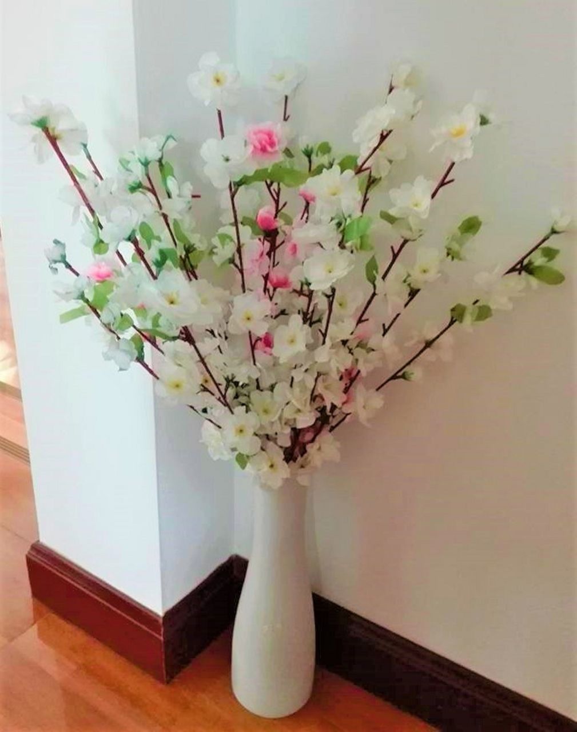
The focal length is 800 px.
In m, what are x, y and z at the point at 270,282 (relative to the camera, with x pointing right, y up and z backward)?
(-0.02, 0.11, -1.06)

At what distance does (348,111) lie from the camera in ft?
3.71

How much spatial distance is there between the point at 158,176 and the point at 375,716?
1012 mm

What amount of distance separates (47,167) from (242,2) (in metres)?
0.38

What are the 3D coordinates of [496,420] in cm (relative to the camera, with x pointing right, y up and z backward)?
(31, -8, -117)

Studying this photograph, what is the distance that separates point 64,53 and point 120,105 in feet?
0.42

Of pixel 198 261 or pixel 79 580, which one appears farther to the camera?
pixel 79 580

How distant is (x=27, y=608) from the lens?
165 centimetres

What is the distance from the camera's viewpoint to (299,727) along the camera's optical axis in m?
1.41

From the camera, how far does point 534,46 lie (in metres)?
0.97

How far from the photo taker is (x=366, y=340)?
1142 mm

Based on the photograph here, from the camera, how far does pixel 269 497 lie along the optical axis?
1274mm

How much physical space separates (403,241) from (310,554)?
68 centimetres

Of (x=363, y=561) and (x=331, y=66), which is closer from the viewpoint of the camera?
(x=331, y=66)

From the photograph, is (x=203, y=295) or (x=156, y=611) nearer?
(x=203, y=295)

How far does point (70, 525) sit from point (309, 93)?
93cm

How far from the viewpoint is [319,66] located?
44.6 inches

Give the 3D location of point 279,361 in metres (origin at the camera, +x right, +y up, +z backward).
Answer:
(-0.01, 0.01, -1.06)

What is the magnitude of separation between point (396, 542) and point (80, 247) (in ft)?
2.35

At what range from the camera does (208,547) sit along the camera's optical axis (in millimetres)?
1521

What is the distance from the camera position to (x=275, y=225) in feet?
3.36
